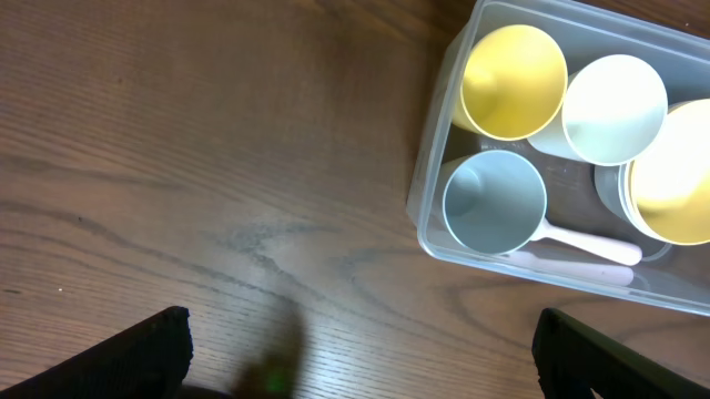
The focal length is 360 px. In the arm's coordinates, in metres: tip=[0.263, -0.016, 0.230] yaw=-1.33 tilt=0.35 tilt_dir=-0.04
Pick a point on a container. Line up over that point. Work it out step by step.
Container: at (595, 33)
Where the gripper would land: (330, 205)
Error right in the picture ≈ 0.183 m
Error up in the picture ≈ 0.132 m
Picture right, in the arm's axes = (cos(yaw), sin(yaw)) = (cos(-1.33), sin(-1.33)) = (0.238, -0.971)
Picture up, in the arm's axes = (-sin(yaw), cos(yaw)) = (0.971, 0.238)
Move = error right · picture right + error up · picture up = 0.183 · (0.238, -0.971) + 0.132 · (0.971, 0.238) = (0.172, -0.146) m
Target = tip + move = (0.263, -0.016) + (0.172, -0.146) = (0.435, -0.162) m
Distance to move = √(0.172² + (-0.146)²) = 0.226 m
Lined up already (within 0.02 m)? 0.226 ≥ 0.02, so no
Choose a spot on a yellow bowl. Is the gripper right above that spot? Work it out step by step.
Yellow bowl: at (669, 183)
Where the gripper would land: (330, 205)
Error right in the picture ≈ 0.315 m
Error up in the picture ≈ 0.022 m
Picture right, in the arm's axes = (cos(yaw), sin(yaw)) = (cos(-1.33), sin(-1.33)) = (0.238, -0.971)
Picture up, in the arm's axes = (-sin(yaw), cos(yaw)) = (0.971, 0.238)
Move = error right · picture right + error up · picture up = 0.315 · (0.238, -0.971) + 0.022 · (0.971, 0.238) = (0.096, -0.301) m
Target = tip + move = (0.263, -0.016) + (0.096, -0.301) = (0.359, -0.317) m
Distance to move = √(0.096² + (-0.301)²) = 0.316 m
Lined up (within 0.02 m)? 0.316 ≥ 0.02, so no
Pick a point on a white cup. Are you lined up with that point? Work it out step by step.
White cup: at (602, 129)
Where the gripper would land: (330, 205)
Error right in the picture ≈ 0.203 m
Error up in the picture ≈ 0.068 m
Picture right, in the arm's axes = (cos(yaw), sin(yaw)) = (cos(-1.33), sin(-1.33)) = (0.238, -0.971)
Picture up, in the arm's axes = (-sin(yaw), cos(yaw)) = (0.971, 0.238)
Move = error right · picture right + error up · picture up = 0.203 · (0.238, -0.971) + 0.068 · (0.971, 0.238) = (0.114, -0.181) m
Target = tip + move = (0.263, -0.016) + (0.114, -0.181) = (0.377, -0.197) m
Distance to move = √(0.114² + (-0.181)²) = 0.214 m
Lined up (within 0.02 m)? 0.214 ≥ 0.02, so no
